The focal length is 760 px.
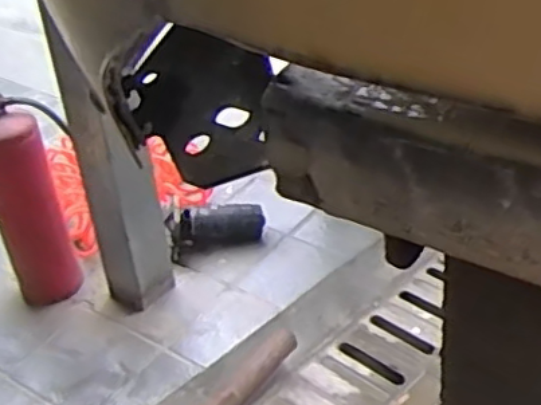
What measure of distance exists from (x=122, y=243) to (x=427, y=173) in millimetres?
1362

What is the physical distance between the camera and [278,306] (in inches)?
60.04

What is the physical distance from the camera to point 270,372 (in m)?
1.381

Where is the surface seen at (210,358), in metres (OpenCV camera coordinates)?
(-0.110, 0.286, 1.403)

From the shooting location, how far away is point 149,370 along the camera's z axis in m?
1.403

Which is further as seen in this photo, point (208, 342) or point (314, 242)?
point (314, 242)

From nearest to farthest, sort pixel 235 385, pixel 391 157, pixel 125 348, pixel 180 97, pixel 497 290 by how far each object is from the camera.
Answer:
pixel 391 157, pixel 497 290, pixel 180 97, pixel 235 385, pixel 125 348

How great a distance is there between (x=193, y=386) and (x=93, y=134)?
1.576 feet

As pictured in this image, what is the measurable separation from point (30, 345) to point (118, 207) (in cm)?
33.6

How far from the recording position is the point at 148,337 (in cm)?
147.3

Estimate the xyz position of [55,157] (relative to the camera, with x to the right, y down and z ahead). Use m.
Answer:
(-0.513, -0.108, 1.823)

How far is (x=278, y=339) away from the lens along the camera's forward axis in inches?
55.47

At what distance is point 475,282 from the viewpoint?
0.752ft

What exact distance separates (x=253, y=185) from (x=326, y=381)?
600 millimetres

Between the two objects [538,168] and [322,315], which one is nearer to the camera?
[538,168]

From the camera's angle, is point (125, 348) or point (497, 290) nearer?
point (497, 290)

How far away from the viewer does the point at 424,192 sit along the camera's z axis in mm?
176

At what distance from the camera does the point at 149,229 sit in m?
1.462

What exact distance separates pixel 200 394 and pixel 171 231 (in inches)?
15.27

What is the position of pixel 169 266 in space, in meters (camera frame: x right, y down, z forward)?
(-0.201, 0.127, 1.529)

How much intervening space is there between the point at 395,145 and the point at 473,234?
0.026 m

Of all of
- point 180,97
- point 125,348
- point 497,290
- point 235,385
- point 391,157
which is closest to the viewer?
point 391,157

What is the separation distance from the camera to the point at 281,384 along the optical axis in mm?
1411
